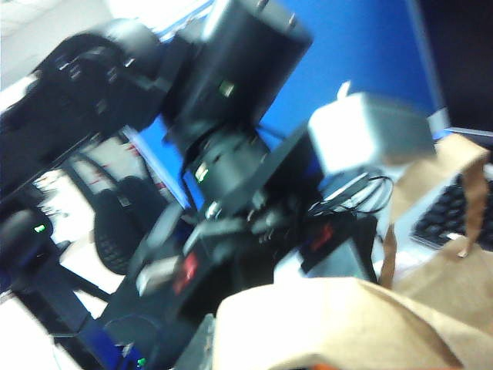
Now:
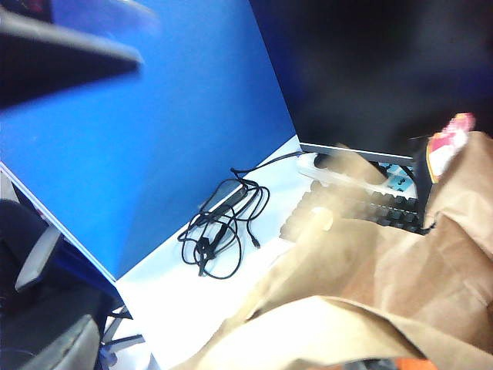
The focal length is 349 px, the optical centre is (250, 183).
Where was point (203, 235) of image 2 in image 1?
hidden
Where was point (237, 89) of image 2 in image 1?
[364, 68]
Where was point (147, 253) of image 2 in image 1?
hidden
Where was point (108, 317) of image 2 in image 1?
hidden
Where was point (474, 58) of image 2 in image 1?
out of view
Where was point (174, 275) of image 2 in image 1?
[288, 263]
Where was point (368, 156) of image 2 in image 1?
out of view
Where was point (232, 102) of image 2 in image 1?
[357, 82]
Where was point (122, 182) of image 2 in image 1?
hidden
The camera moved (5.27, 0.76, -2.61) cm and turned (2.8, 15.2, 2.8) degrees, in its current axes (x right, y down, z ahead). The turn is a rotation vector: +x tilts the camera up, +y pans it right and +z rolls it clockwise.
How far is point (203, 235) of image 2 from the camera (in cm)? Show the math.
In image 1: hidden, so can't triangulate
Estimated depth ≈ 75.1 cm
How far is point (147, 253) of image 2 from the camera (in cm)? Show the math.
In image 1: hidden, so can't triangulate
Estimated depth ≈ 77.2 cm
